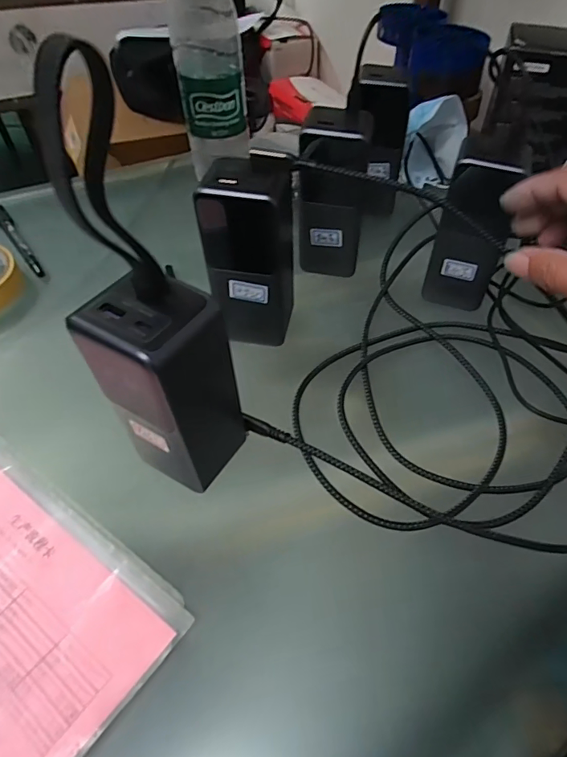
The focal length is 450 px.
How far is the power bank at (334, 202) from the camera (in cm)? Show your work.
Edges: (339, 108), (324, 275)
Physical size ≈ 14.2 cm
Size in the image = √((339 − 324)² + (275 − 108)²) = 168 px
Depth = focal length × physical size / size in the image = 450 × 14.2 / 168 = 38.0 cm
